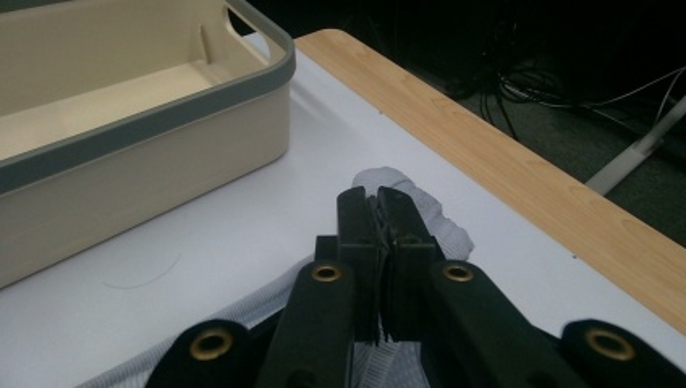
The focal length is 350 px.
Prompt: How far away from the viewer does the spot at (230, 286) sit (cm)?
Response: About 22.0 cm from the camera.

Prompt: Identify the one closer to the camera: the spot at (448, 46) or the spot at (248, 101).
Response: Going with the spot at (248, 101).

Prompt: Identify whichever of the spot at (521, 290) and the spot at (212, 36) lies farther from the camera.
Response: The spot at (212, 36) sits farther back.

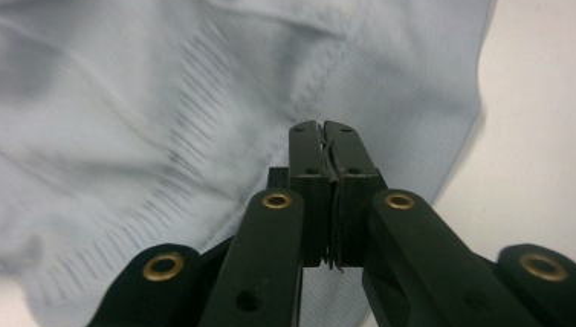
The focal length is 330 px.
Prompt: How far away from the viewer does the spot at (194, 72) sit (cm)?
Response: About 15.1 cm from the camera.

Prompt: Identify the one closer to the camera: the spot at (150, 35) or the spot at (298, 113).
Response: Going with the spot at (298, 113).

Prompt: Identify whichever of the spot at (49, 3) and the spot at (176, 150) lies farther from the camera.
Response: The spot at (49, 3) sits farther back.

